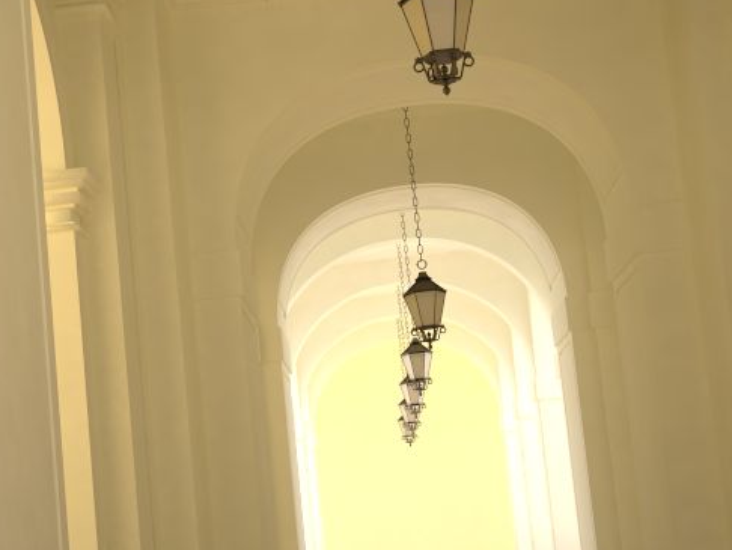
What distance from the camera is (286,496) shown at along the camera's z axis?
16.1m

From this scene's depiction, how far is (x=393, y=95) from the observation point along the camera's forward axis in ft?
44.1

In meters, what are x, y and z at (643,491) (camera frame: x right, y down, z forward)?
(2.66, 2.09, 12.74)

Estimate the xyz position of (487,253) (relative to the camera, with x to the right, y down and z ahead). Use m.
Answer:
(1.99, -0.32, 22.19)

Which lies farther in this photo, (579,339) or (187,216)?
(579,339)

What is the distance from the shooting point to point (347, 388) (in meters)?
38.6

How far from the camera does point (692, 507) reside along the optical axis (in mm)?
11611

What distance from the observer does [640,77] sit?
12.4 m

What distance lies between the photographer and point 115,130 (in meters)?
10.9

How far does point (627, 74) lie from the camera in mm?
12378

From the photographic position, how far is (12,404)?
163 inches

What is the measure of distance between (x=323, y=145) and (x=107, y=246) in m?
6.94

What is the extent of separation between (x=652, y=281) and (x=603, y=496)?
4851 millimetres

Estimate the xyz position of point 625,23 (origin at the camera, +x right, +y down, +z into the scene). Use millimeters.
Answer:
(2350, -2268, 12471)

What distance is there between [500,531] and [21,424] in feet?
113

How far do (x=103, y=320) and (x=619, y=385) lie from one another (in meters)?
7.94

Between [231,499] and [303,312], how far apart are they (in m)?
14.1

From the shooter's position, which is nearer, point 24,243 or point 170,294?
point 24,243

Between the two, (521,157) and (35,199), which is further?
(521,157)

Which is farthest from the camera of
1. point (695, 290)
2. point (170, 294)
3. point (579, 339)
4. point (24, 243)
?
point (579, 339)

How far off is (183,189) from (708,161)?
15.0 ft

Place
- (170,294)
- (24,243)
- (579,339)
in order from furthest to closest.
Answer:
(579,339)
(170,294)
(24,243)

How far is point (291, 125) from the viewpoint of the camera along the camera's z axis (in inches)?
511
